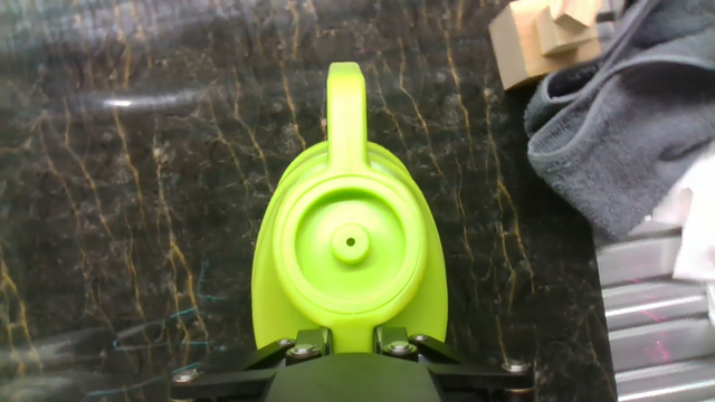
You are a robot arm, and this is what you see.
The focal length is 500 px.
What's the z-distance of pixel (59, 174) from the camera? around 439 millimeters
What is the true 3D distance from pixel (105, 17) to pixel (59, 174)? around 141 millimeters
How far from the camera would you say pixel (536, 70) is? around 391 millimeters
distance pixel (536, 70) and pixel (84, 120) around 379 millimeters
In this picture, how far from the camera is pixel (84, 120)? around 438 millimeters
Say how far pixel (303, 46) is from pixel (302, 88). around 37 millimeters
